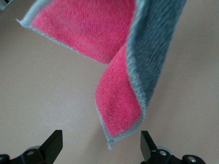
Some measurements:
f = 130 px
Give the straight-line distance between the towel at (120,68) and the tool tip. -> around 0.096 meters
